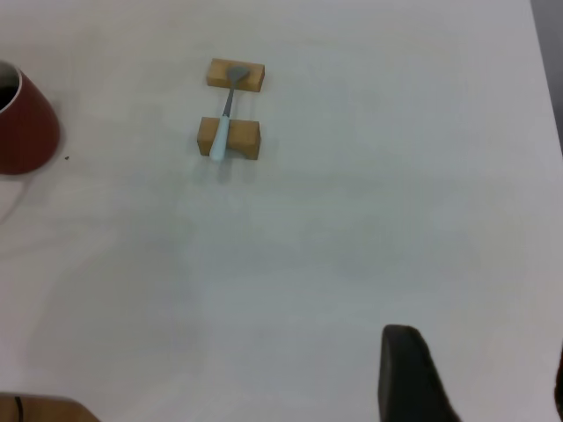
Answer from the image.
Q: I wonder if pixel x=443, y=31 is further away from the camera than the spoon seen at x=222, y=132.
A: Yes.
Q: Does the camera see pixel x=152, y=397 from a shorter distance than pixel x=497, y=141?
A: Yes.
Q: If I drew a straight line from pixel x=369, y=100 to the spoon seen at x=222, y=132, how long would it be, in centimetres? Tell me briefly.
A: Approximately 17.2 cm.
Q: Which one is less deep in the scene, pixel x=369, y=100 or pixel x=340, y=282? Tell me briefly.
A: Pixel x=340, y=282.
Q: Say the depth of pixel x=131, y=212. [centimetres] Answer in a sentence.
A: I'd say 53.3 cm.
